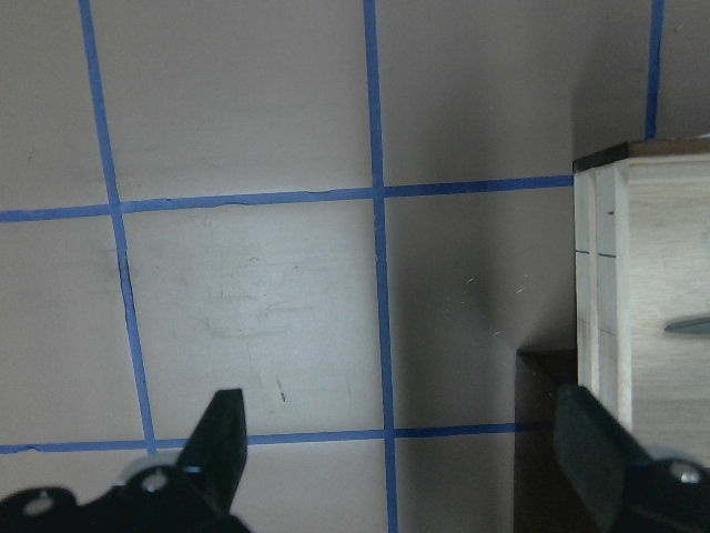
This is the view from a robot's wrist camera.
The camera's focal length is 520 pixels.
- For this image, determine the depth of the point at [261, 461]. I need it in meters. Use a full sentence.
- The range from the camera to the point at [261, 461] is 0.519 meters.
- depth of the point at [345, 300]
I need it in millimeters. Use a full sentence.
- Measured from the camera, the point at [345, 300] is 483 millimeters away.
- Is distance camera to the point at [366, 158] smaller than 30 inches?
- yes
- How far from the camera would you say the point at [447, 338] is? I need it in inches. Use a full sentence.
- The estimated depth of the point at [447, 338] from the camera is 19.3 inches.
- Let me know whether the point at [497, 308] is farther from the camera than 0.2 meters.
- yes
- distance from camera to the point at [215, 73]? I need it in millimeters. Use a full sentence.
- The estimated depth of the point at [215, 73] from the camera is 442 millimeters.
